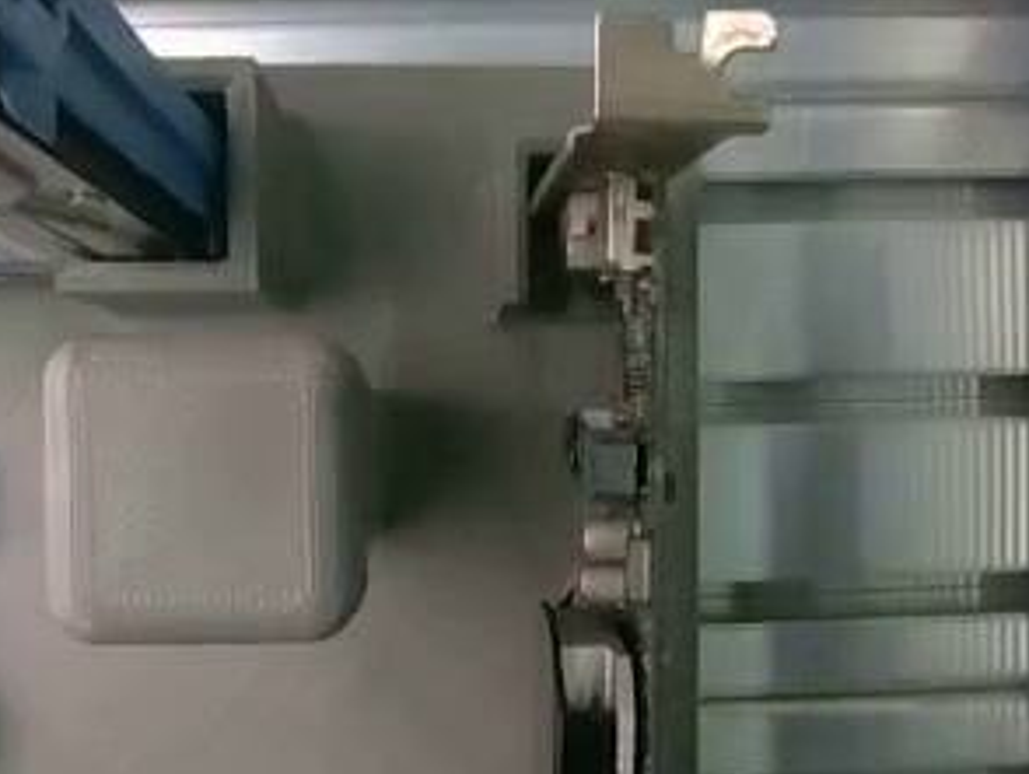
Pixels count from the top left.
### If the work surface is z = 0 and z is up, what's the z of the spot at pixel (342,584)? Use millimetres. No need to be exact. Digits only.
141

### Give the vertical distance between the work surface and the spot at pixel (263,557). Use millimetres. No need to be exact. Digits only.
143

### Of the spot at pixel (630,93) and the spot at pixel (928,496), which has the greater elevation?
spot at pixel (630,93)

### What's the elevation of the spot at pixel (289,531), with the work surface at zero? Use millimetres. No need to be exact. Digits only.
143

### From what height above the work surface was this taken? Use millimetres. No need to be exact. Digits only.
271

